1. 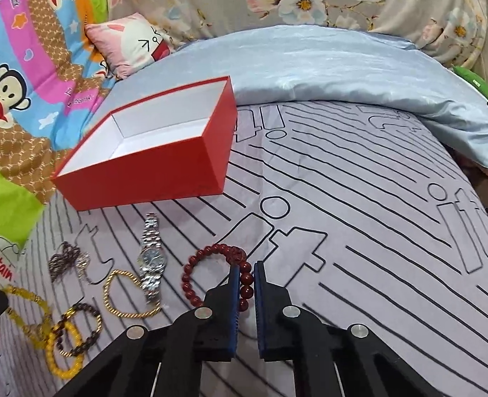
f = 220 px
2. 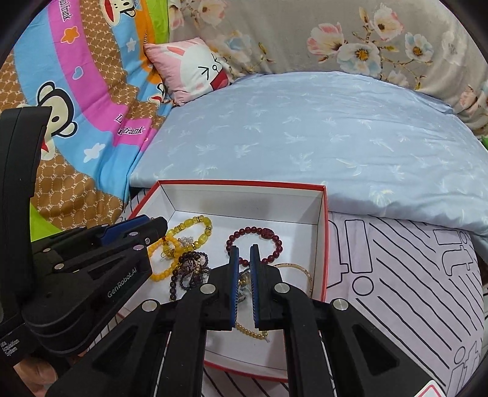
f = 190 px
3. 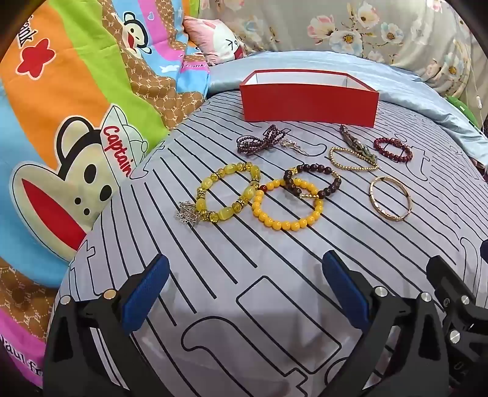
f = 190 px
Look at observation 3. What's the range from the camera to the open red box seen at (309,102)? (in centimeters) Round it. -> 25 centimeters
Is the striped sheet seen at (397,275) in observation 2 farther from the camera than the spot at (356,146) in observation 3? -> nope
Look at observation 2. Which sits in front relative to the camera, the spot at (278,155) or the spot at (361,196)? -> the spot at (361,196)
